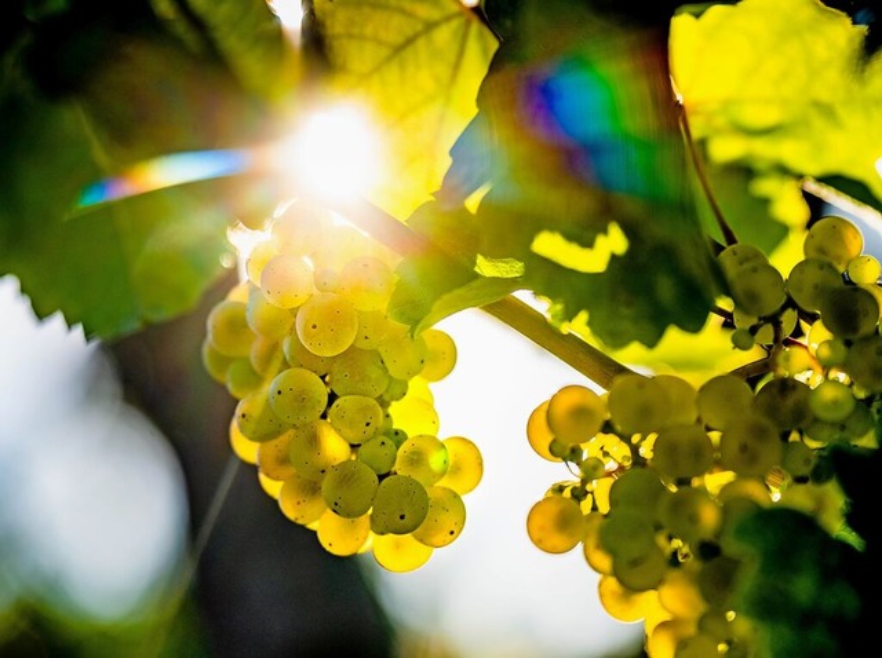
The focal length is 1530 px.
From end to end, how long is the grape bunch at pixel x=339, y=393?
9.2 cm
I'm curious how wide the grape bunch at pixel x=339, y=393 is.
6.0 cm
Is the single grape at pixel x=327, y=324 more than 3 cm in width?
no
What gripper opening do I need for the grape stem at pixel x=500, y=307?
0.6 cm
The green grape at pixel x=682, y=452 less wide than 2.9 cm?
yes
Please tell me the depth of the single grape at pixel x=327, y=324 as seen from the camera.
36.7 cm
